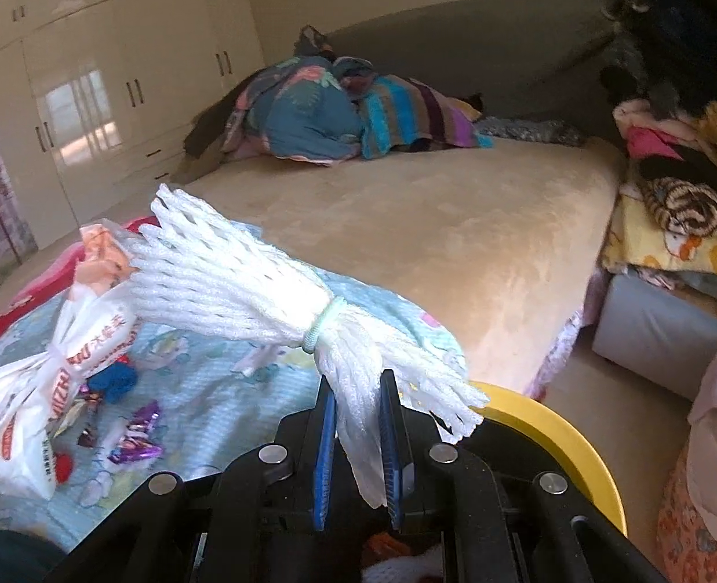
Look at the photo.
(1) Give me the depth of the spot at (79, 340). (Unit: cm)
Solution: I'd say 13.9cm.
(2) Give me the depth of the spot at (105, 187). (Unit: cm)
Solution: I'd say 219.5cm.
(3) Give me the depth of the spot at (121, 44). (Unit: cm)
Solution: I'd say 179.9cm.
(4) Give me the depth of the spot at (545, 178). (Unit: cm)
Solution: I'd say 70.4cm.
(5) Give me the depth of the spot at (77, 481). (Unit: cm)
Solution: I'd say 23.7cm.
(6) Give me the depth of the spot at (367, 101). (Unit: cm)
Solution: I'd say 107.8cm.
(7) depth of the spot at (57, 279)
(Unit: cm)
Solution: Around 74.1cm.
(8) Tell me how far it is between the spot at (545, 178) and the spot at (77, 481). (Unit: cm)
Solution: approx 95.8cm
